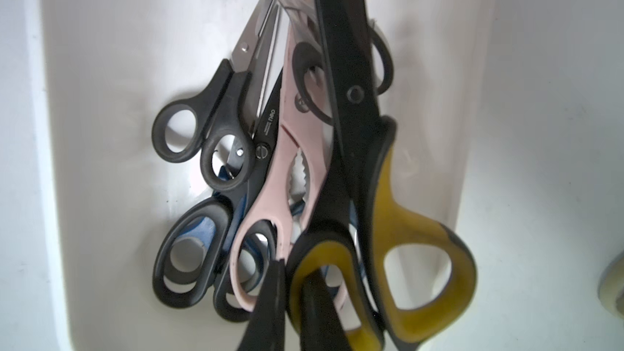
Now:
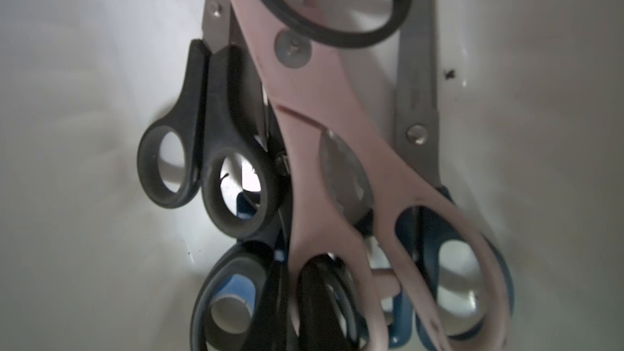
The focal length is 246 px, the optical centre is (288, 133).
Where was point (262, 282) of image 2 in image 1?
[222, 226]
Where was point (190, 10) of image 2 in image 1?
[227, 38]
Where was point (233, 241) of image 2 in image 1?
[208, 195]
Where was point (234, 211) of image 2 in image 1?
[217, 175]
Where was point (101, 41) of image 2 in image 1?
[156, 34]
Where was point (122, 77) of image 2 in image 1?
[163, 62]
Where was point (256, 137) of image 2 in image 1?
[248, 130]
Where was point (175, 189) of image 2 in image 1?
[177, 150]
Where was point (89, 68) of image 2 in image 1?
[139, 48]
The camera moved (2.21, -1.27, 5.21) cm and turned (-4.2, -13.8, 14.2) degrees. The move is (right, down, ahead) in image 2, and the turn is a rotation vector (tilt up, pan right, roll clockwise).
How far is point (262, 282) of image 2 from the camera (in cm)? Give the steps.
Same point in image 1: (222, 226)
Lens distortion: small, but non-square pixels can throw off triangulation
Depth by eye ≈ 9.8 cm
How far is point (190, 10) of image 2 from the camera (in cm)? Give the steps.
Same point in image 1: (227, 38)
Lens distortion: small, but non-square pixels can throw off triangulation
Depth by eye ≈ 9.0 cm
